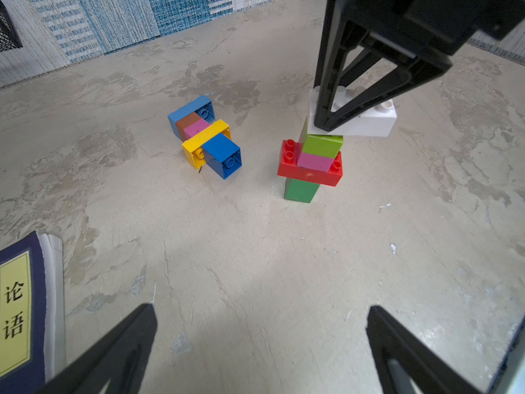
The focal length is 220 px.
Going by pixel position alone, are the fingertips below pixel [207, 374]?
no
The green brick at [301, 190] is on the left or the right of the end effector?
right
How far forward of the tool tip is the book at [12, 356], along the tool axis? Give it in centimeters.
3.6 centimeters
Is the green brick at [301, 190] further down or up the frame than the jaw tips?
up
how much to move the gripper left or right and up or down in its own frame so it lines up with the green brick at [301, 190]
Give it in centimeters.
right: 4.1 centimeters / down: 2.2 centimeters
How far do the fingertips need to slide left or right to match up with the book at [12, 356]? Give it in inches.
left: 7.7 inches
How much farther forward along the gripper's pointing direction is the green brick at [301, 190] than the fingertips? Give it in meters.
0.154 meters
